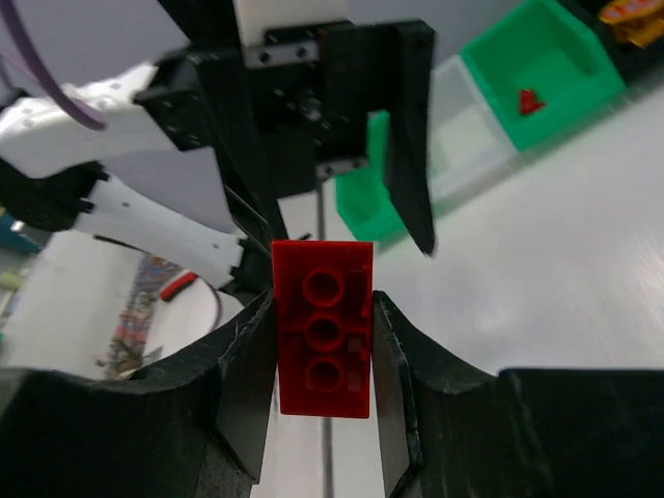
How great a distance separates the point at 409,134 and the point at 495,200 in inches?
12.58

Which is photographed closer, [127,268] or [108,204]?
[108,204]

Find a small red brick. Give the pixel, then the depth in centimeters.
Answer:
[530,102], 52.5 centimeters

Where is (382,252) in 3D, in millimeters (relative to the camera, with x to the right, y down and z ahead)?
(62, 9, 601)

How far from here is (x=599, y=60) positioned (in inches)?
16.76

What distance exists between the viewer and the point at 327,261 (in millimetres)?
127

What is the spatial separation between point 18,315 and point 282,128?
2.267 m

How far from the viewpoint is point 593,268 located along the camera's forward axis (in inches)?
15.32

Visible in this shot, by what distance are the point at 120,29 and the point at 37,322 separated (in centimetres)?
185.4

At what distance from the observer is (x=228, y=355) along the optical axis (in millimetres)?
86

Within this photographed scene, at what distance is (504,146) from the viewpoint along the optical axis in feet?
1.591

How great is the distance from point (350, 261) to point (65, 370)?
2.195 m

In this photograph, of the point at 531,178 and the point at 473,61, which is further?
the point at 473,61

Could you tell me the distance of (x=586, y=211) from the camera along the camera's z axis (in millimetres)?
420

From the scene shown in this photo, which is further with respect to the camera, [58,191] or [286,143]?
[58,191]

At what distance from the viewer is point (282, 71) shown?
0.720 feet

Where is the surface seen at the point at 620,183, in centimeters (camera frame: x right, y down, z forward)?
(28.5, -6.5, 40.9)

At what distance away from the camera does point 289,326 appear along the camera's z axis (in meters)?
0.131
